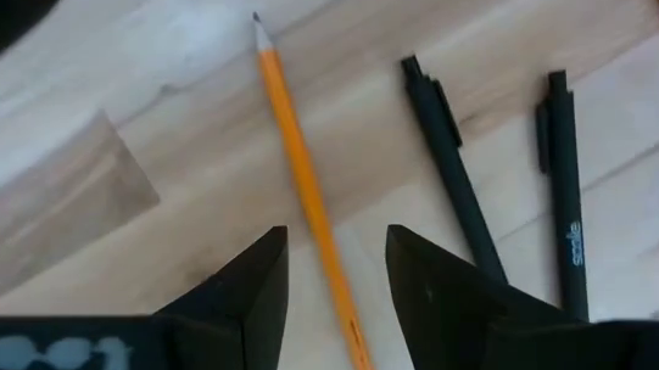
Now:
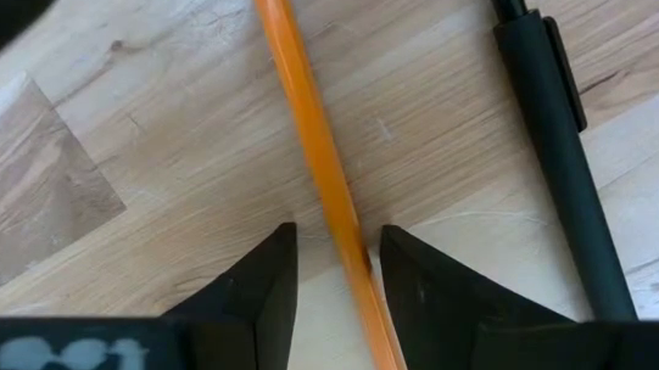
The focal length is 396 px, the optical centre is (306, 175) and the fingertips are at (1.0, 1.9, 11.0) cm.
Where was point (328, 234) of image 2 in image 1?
[305, 222]
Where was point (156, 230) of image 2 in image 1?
[182, 217]
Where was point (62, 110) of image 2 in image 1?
[121, 131]
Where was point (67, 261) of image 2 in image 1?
[112, 242]
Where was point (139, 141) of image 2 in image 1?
[174, 153]
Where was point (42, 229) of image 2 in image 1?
[94, 218]
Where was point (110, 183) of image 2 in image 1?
[151, 182]
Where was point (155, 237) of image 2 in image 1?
[181, 223]
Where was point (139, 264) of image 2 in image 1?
[168, 244]
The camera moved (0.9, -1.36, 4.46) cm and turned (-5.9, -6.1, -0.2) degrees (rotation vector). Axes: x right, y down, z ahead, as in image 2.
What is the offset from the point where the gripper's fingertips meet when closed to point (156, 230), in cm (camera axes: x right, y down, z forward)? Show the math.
In image 1: (182, 217)
Lens distortion: small
Corrected for the turn = (182, 217) rotated by (5.9, 6.1, 0.2) degrees = (227, 175)
Disparity in x = 227 - 156 = 71 px
Pixels from centre = 227 - 306 = -79 px
Depth = (focal length * move right - pixels from centre * move ahead) / disparity = (396 * 0.9 - (-79) * 4.46) / 71 = (356.4 - (-352.34)) / 71 = 708.74 / 71 = 10.0 cm
Right of the camera = (x - centre x) * depth / focal length = (156 - 306) * 10.0 / 396 = -3.8 cm
Down from the camera = (y - centre y) * depth / focal length = (230 - 175) * 10.0 / 396 = 1.4 cm
Offset = (right, down, depth) - fingertips = (-3.8, 1.4, 10.0) - (1.0, 1.9, 11.0) = (-4.8, -0.5, -1.0) cm
Between the fingers? maybe
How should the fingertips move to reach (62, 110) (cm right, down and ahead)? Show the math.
In image 1: (121, 131)
Lens distortion: small
Corrected for the turn = (121, 131) rotated by (5.9, 6.1, 0.2) degrees = (168, 91)
Disparity in x = 168 - 62 = 106 px
Pixels from centre = 168 - 306 = -138 px
Depth = (focal length * move right - pixels from centre * move ahead) / disparity = (396 * 0.9 - (-138) * 4.46) / 106 = (356.4 - (-615.48)) / 106 = 971.88 / 106 = 9.2 cm
Right of the camera = (x - centre x) * depth / focal length = (62 - 306) * 9.2 / 396 = -5.7 cm
Down from the camera = (y - centre y) * depth / focal length = (110 - 175) * 9.2 / 396 = -1.5 cm
Offset = (right, down, depth) - fingertips = (-5.7, -1.5, 9.2) - (1.0, 1.9, 11.0) = (-6.7, -3.4, -1.8) cm
Between the fingers? no
